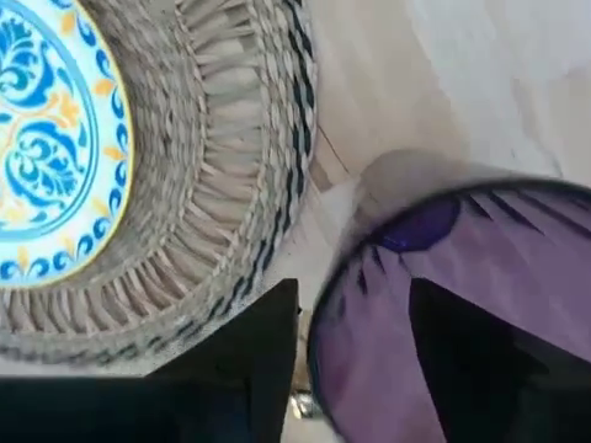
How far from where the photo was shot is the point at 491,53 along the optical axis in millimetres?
211

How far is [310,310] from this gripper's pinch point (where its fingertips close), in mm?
168

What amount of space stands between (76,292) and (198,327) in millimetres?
90

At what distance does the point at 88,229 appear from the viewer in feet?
0.831

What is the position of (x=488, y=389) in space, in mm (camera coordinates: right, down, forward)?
(33, 28, 65)

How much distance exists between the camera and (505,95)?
21.6 cm

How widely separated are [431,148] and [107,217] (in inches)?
7.80

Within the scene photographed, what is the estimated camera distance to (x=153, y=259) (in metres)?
0.272

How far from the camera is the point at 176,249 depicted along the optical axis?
0.267 m

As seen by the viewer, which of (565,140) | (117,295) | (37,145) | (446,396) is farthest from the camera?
(117,295)

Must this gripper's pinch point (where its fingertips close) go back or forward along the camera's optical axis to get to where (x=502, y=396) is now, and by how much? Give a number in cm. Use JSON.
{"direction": "back", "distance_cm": 4.8}

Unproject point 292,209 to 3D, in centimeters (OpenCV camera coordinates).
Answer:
(-0.2, -0.7, 24.8)

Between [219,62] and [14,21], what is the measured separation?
0.370 feet

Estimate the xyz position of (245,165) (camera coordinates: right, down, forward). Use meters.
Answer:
(-0.030, -0.034, 0.244)

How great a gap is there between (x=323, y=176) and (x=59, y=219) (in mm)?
169

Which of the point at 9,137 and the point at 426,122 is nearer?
the point at 426,122

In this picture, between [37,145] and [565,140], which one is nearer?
[565,140]

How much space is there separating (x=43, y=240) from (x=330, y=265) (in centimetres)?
18.6

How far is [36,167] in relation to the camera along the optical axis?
251mm

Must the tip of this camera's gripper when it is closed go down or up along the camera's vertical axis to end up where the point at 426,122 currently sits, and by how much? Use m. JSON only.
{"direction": "up", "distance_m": 0.077}

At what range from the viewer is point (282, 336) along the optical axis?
78 millimetres

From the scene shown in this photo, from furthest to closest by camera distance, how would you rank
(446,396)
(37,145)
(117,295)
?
(117,295)
(37,145)
(446,396)

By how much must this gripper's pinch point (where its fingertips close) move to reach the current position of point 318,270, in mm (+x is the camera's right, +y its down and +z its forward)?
(0, 12, 153)

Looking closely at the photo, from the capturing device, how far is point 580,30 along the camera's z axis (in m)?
0.202

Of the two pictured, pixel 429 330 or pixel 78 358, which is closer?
pixel 429 330

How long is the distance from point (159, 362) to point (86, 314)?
62 mm

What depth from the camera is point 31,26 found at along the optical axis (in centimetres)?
22.4
